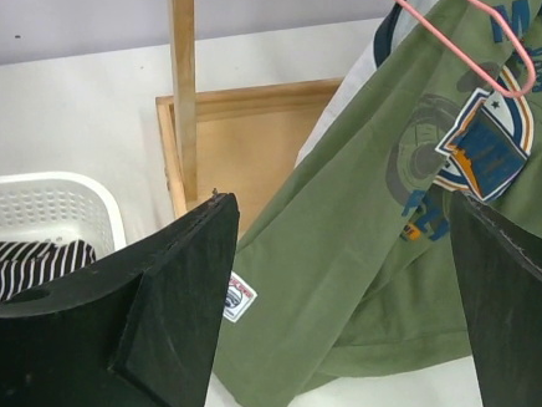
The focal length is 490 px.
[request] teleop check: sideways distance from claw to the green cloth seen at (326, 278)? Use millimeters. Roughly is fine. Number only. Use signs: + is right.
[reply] -14
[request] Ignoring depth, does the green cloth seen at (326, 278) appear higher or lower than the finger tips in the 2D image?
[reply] lower
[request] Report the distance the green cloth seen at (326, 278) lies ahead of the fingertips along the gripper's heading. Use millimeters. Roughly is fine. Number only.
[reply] 112
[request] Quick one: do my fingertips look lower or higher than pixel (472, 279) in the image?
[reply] higher
